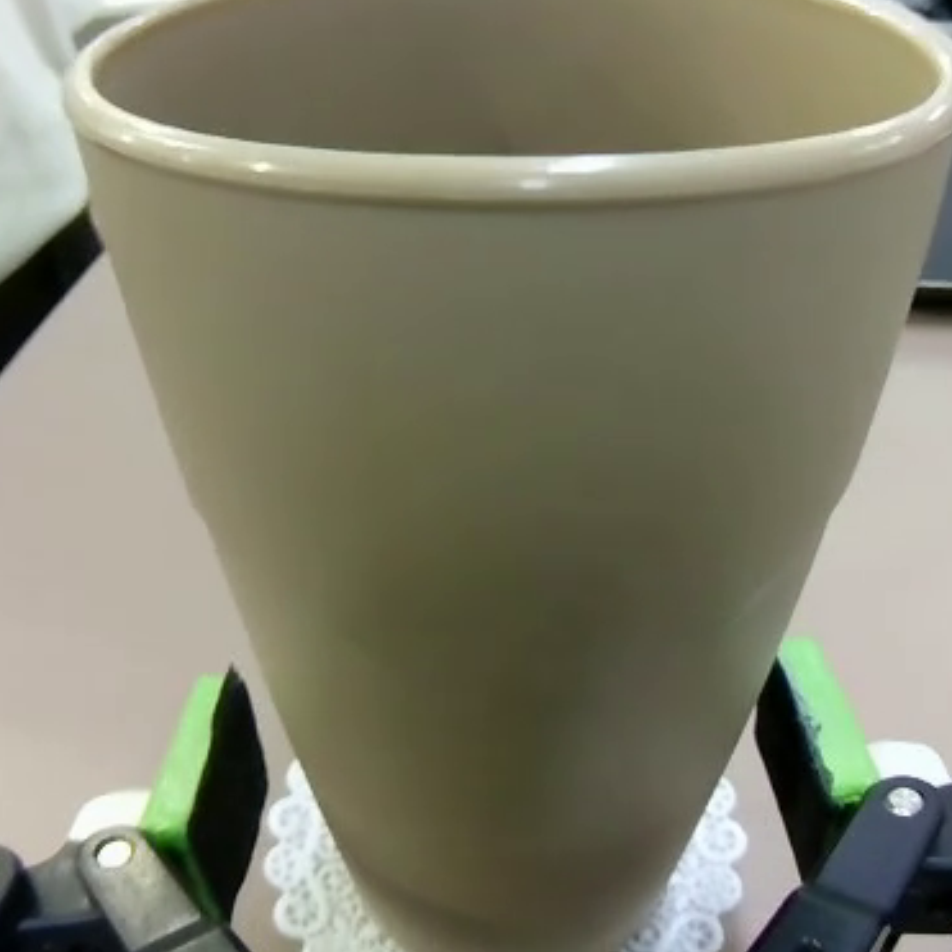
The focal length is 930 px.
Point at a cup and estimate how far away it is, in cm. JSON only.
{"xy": [519, 255], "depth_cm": 5.8}
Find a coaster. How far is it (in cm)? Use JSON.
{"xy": [319, 909], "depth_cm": 15.9}
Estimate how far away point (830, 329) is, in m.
0.067
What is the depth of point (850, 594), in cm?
23.0
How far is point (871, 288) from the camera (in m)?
0.067
